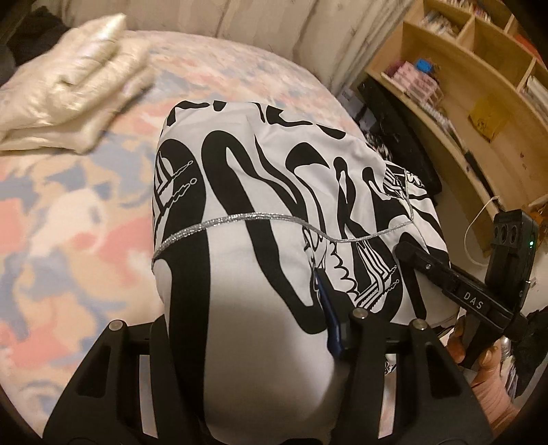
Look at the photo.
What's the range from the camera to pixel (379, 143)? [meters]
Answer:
1.070 m
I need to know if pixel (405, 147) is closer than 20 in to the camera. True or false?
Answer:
false
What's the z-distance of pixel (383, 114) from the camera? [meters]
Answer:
1.013 m
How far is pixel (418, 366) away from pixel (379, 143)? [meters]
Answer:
1.281 m
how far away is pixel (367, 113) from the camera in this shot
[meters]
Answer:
1.108 m
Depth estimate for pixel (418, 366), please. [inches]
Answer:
1.6 in
